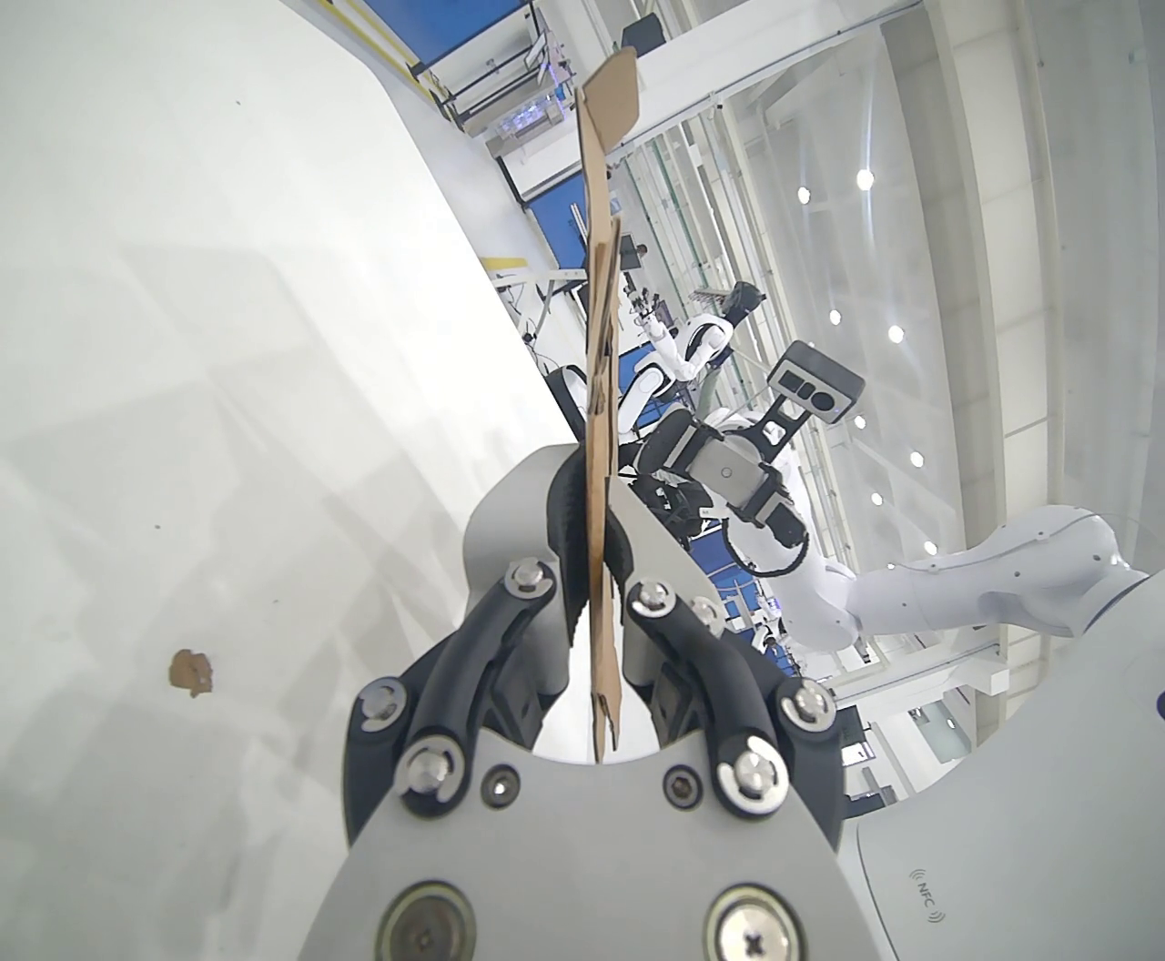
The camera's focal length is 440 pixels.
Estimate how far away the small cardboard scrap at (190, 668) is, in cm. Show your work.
Actual size ~ 1.3 cm
Opposite edges: (190, 650), (190, 696)
Size in the image = 696 - 650 = 46 px
Distance = focal length * actual size / size in the image = 440 * 1.3 / 46 = 12.4 cm
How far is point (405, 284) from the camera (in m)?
0.35
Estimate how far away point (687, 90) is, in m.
3.90
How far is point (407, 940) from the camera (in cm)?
4.3
